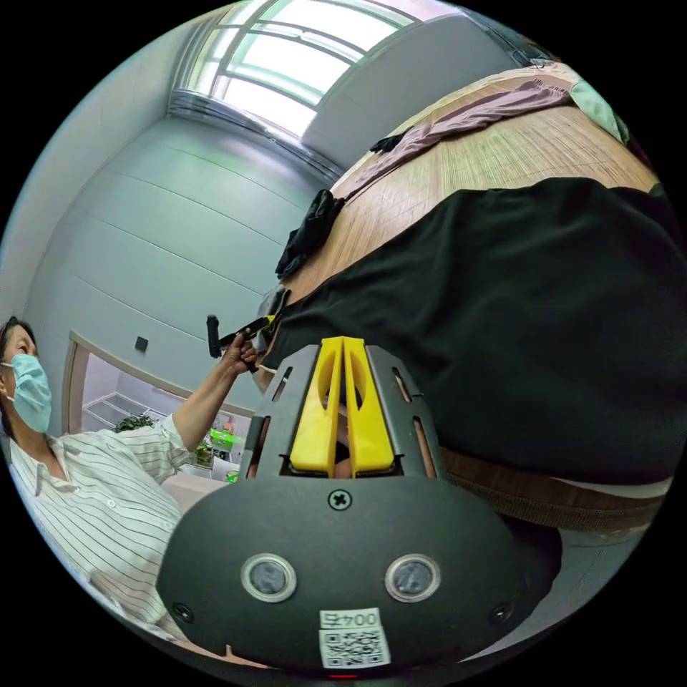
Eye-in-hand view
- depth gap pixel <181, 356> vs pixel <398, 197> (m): 1.1
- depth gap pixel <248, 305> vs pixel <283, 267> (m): 0.7
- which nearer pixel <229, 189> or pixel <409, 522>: pixel <409, 522>
